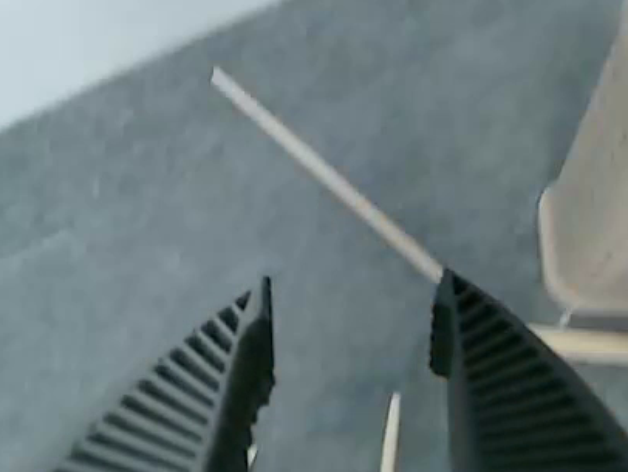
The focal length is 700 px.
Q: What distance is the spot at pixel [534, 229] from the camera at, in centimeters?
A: 32.9
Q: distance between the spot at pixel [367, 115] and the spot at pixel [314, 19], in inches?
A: 2.2
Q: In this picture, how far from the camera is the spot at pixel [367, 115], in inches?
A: 13.3
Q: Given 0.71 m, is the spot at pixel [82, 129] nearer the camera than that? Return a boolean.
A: True
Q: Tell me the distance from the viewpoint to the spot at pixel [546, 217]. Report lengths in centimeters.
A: 32.6
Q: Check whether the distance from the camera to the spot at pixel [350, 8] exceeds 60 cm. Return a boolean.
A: False
